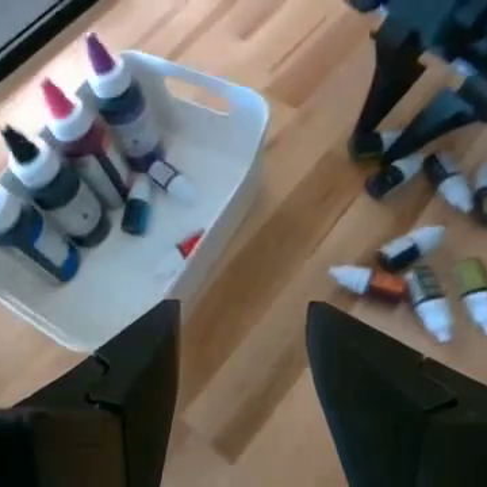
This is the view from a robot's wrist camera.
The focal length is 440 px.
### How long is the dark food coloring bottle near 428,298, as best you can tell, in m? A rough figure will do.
0.05

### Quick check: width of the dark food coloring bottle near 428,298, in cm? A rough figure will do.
2

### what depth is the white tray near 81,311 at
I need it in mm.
329

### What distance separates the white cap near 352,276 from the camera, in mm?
299

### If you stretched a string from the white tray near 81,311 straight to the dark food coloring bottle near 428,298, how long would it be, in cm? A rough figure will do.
24

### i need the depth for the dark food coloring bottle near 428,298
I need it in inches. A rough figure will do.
11

